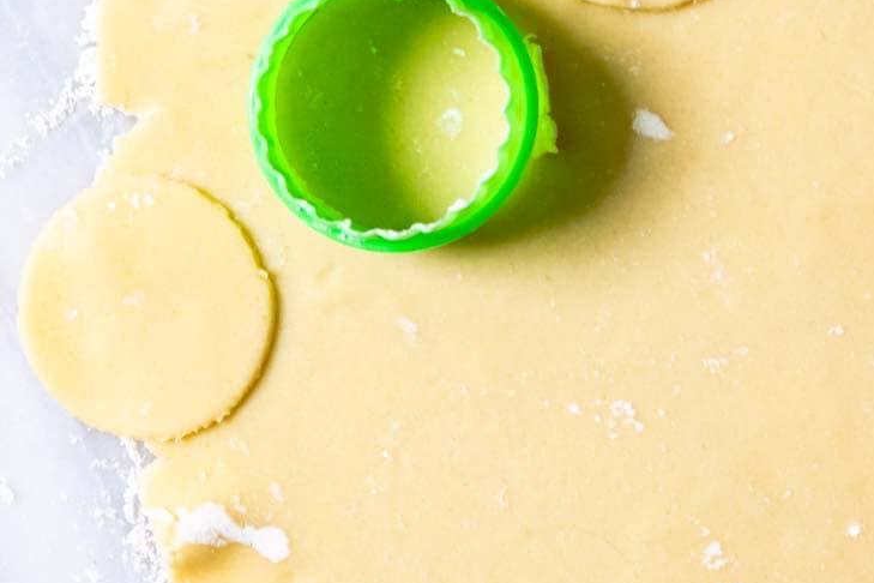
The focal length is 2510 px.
What's the straight distance from the green cookie cutter at pixel (354, 134) over to the point at (867, 67) in cm? Answer in a sentence.
The green cookie cutter at pixel (354, 134) and the point at (867, 67) are 11.7 centimeters apart.
What's the straight distance from the point at (71, 520) over to the point at (210, 398) in cm? Answer in a sentence.
The point at (71, 520) and the point at (210, 398) are 4.7 centimeters apart.
Say whether the green cookie cutter at pixel (354, 134) is located less than 20 centimeters from the camera that shot this. (yes/no)
No.
I want to know how far the point at (210, 398) is from the camera. I need it in cm. Answer in a sentence.
The camera is separated from the point at (210, 398) by 57.0 centimeters.
What's the depth of the point at (867, 67) in this frame in cm? Answer in a sentence.
The z-distance from the camera to the point at (867, 67) is 57.2 centimeters.
Are the camera and the point at (71, 520) less than 74 centimeters apart? (yes/no)
Yes.
Camera-to-point at (687, 440) range in cm? Answer in a sentence.
In this image, the depth of the point at (687, 440) is roughly 56.9 centimeters.
